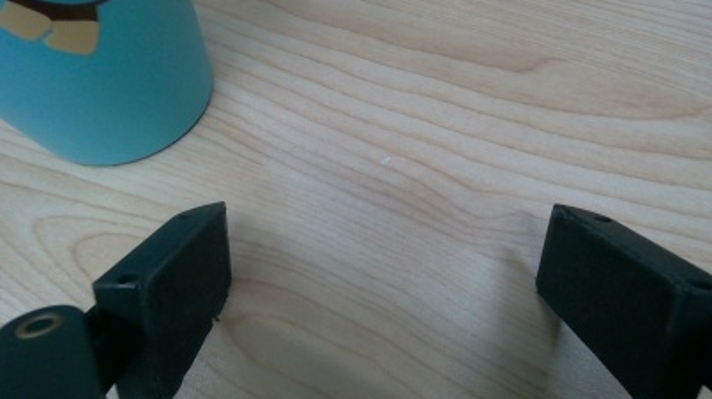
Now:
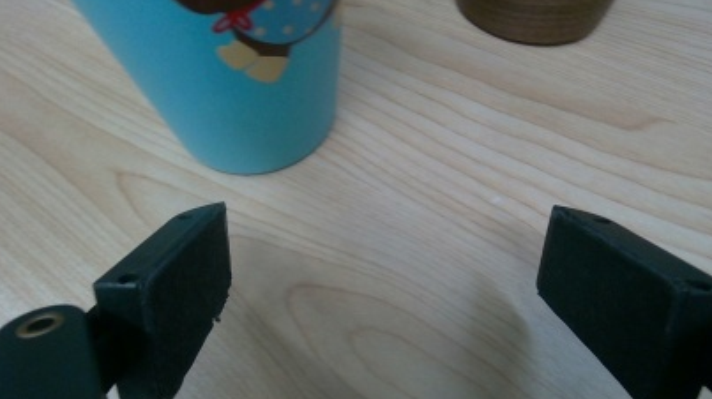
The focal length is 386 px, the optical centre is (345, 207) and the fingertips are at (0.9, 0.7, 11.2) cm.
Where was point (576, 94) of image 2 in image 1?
[469, 41]
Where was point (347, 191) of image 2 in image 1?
[226, 170]
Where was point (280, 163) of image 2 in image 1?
[152, 148]
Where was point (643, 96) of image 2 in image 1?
[535, 36]
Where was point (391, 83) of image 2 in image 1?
[275, 49]
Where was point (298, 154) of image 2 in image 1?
[172, 136]
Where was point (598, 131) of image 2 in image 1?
[490, 77]
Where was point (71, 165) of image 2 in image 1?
out of view
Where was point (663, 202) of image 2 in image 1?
[554, 143]
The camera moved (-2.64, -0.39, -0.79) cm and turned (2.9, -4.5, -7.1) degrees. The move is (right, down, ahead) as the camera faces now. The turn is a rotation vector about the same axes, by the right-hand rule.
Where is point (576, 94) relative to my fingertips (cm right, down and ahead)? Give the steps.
In image 1: (469, 41)
Lens distortion: small
Corrected for the turn = (469, 41) rotated by (-2.9, 4.5, 7.1) degrees = (519, 77)
Shift in x = 519 − 576 = -57 px
Pixels from centre = 519 − 345 = 174 px
Depth = (focal length × move right − pixels from centre × move ahead) ÷ shift = (386 × (-2.64) − 174 × (-0.79)) ÷ (-57) = (-1019.04 − (-137.46)) ÷ (-57) = -881.58 ÷ (-57) = 15.5 cm
Right of the camera = (x − centre x) × depth ÷ focal length = (576 − 345) × 15.5 ÷ 386 = 9.3 cm
Down from the camera = (y − centre y) × depth ÷ focal length = (94 − 207) × 15.5 ÷ 386 = -4.5 cm
Offset = (right, down, depth) − fingertips = (9.3, -4.5, 15.5) − (0.9, 0.7, 11.2) = (8.4, -5.2, 4.3) cm
If I closed now, would that point be between the fingertips? no
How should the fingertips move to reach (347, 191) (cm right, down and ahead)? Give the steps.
In image 1: (226, 170)
Lens distortion: small
Corrected for the turn = (226, 170) rotated by (-2.9, 4.5, 7.1) degrees = (263, 178)
Shift in x = 263 − 347 = -84 px
Pixels from centre = 263 − 345 = -82 px
Depth = (focal length × move right − pixels from centre × move ahead) ÷ shift = (386 × (-2.64) − (-82) × (-0.79)) ÷ (-84) = (-1019.04 − 64.78) ÷ (-84) = -1083.82 ÷ (-84) = 12.9 cm
Right of the camera = (x − centre x) × depth ÷ focal length = (347 − 345) × 12.9 ÷ 386 = 0.1 cm
Down from the camera = (y − centre y) × depth ÷ focal length = (191 − 207) × 12.9 ÷ 386 = -0.5 cm
Offset = (right, down, depth) − fingertips = (0.1, -0.5, 12.9) − (0.9, 0.7, 11.2) = (-0.8, -1.2, 1.7) cm
If I closed now, would that point be between the fingertips? no
